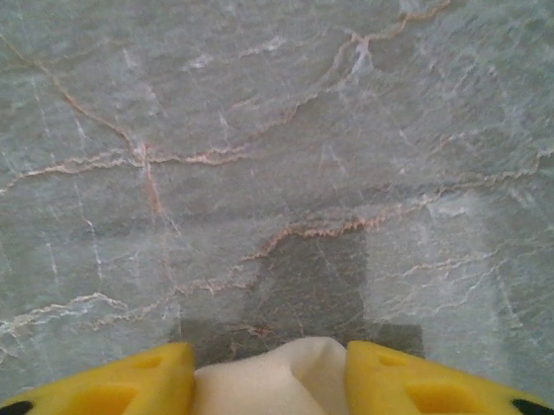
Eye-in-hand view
Prompt: Can you tell how far the surface at column 532, row 344 is from the camera? Reply in plain English.
Response: Around 95 mm.

Prompt: What distance is the surface at column 5, row 294 from the camera at? Reply in plain English.
Response: Roughly 108 mm.

Prompt: Straight-line distance, the surface at column 5, row 294 to the surface at column 532, row 344? Reply in plain English.
Response: My estimate is 142 mm.

Prompt: distance from the surface at column 54, row 69 to the surface at column 17, row 49? Reply in plain English.
Response: I get 15 mm.

